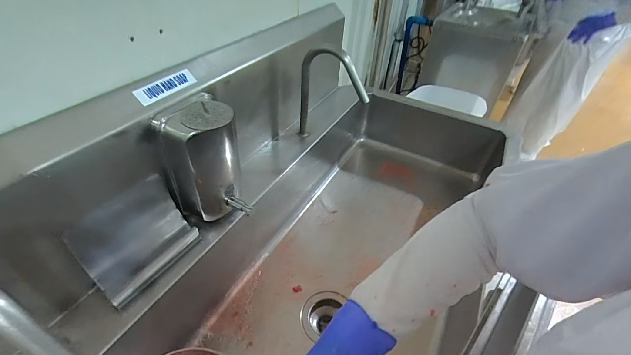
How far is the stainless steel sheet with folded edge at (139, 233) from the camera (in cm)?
46.5
